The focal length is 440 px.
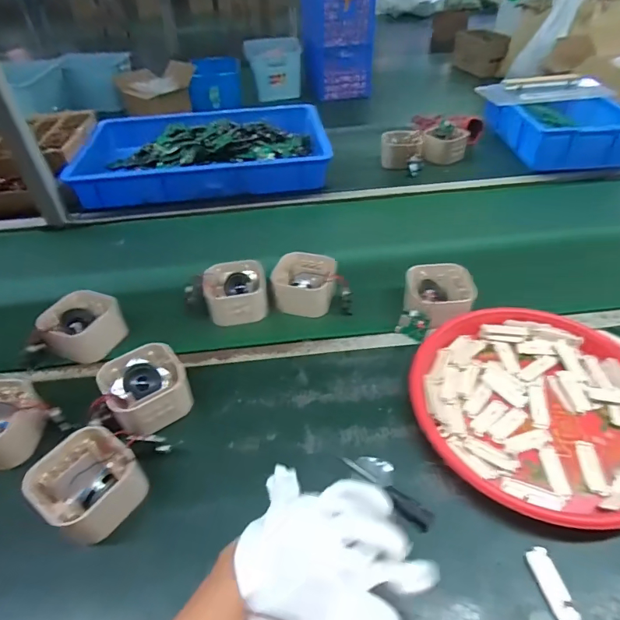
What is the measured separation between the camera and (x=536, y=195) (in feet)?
2.80

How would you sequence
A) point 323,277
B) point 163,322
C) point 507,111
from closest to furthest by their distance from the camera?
point 323,277
point 163,322
point 507,111

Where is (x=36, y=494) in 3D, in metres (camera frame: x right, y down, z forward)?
(-0.277, 0.187, 0.445)

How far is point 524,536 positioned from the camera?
43.5cm

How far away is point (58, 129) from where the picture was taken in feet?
3.32

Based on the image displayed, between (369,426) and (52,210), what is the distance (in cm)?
77.4

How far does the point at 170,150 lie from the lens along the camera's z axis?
1.00 m

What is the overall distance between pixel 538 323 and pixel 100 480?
1.895ft

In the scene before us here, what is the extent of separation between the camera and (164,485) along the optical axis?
485 millimetres

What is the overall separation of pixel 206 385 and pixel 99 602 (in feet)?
0.81

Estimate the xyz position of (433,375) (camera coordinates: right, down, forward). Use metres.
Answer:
(0.159, 0.085, 0.565)

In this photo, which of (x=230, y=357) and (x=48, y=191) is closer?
(x=230, y=357)

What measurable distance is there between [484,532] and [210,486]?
0.29 metres

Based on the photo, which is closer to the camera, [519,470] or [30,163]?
[519,470]

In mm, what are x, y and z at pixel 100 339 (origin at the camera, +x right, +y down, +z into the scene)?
(-303, 43, 632)

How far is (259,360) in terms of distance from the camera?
0.60 metres

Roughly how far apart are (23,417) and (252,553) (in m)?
0.35

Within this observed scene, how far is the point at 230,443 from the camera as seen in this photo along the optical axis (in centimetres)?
51.8

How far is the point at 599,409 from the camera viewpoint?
0.52 metres

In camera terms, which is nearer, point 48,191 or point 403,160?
point 48,191

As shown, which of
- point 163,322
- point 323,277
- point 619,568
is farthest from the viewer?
point 163,322

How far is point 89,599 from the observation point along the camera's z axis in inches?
16.17

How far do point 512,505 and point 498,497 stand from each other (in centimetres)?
1.6
